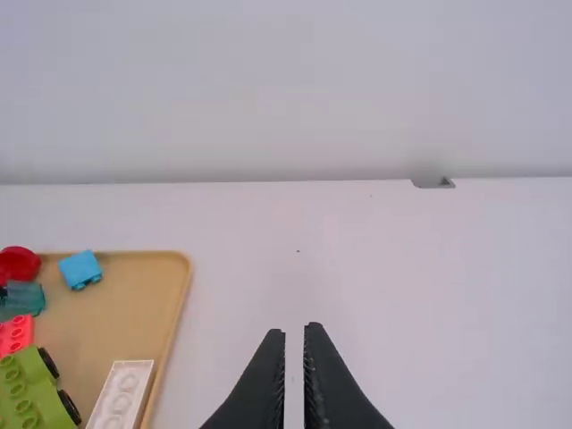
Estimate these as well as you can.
Input: Compute the lateral displacement of the studded white brick from the center of the fingertips. I need it in inches. Round it. Use signs: + is right.
Output: -5
Input: How far forward, along the gripper's axis, is the studded white brick from the tips of the jaws in inches? Round it.
Output: 4
